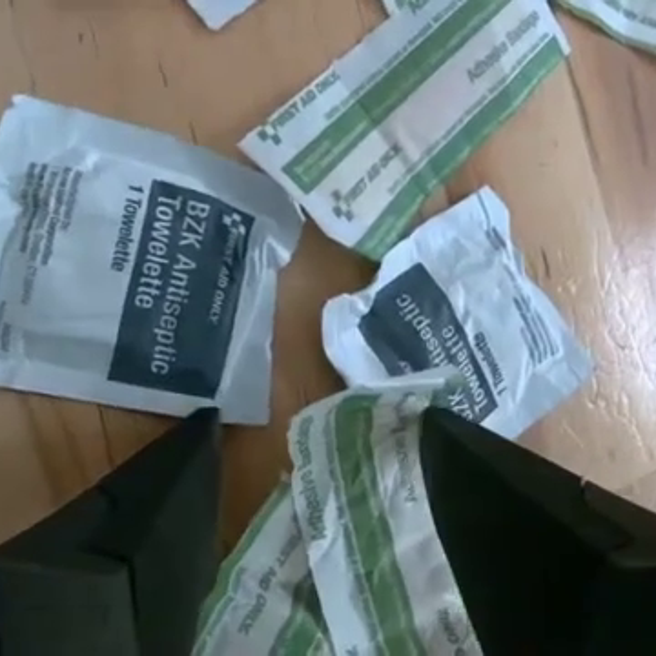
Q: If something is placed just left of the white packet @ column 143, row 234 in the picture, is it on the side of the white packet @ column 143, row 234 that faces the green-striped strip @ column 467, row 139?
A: No.
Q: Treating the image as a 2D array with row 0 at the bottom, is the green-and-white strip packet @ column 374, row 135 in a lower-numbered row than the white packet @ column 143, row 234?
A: No.
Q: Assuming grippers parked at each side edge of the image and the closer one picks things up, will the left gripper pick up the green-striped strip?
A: No.
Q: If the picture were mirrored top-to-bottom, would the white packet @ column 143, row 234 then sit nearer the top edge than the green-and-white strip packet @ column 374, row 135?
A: Yes.
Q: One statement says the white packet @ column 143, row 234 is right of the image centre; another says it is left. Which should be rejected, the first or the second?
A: The first.
